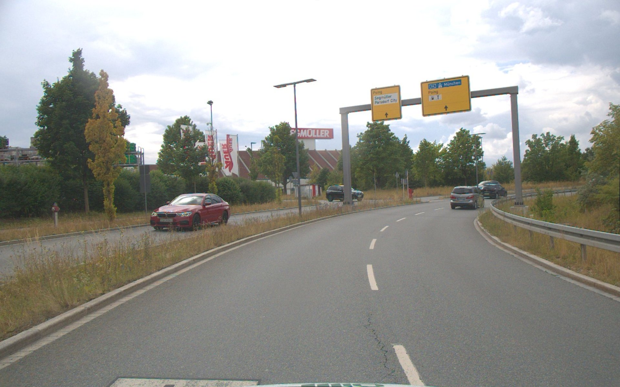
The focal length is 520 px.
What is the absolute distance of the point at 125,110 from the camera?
33.4 meters

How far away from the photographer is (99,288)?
26.9 feet

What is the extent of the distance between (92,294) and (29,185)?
23.8 m

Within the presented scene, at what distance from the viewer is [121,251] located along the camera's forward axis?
10.4 meters

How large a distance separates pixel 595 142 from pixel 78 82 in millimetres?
30232

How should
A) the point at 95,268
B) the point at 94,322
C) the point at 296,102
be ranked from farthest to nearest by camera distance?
1. the point at 296,102
2. the point at 95,268
3. the point at 94,322

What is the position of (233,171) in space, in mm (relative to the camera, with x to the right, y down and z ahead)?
(-8632, -1910, 55539)

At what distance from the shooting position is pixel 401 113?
33.6 meters

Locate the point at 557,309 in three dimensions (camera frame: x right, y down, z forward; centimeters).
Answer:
(324, 152, 697)

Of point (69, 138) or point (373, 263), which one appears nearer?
point (373, 263)

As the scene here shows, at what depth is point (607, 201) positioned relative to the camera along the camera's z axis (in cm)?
2470

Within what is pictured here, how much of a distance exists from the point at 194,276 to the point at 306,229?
1114 cm

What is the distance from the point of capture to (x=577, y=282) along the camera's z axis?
30.4ft

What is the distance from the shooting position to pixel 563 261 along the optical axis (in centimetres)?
1083

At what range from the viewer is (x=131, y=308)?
6800 mm

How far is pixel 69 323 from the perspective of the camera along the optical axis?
5.91m

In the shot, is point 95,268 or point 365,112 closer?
point 95,268

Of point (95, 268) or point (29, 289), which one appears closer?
point (29, 289)

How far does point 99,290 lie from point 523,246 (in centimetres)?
1043

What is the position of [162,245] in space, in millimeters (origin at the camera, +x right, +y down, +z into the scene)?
(-3520, 1218, 12013)

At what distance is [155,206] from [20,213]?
11748 mm

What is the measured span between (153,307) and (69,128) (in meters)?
27.2

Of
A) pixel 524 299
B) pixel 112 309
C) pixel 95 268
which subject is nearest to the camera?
pixel 112 309
